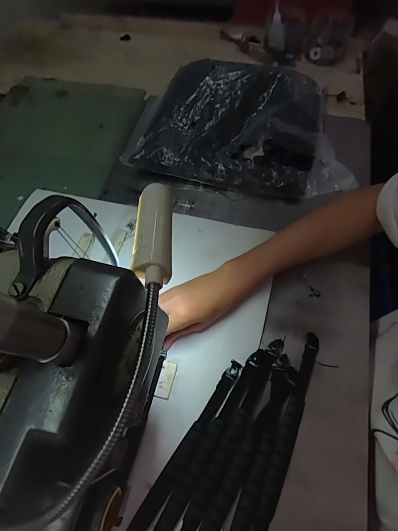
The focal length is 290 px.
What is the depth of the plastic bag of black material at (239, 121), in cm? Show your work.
Endpoints: (126, 146), (358, 185)
Physical size ≈ 39.3 cm
Size in the image = √((358 − 126)² + (185 − 146)²) = 235 px
Distance from the camera = focal length × physical size ÷ size in the image = 290 × 39.3 ÷ 235 = 48.5 cm
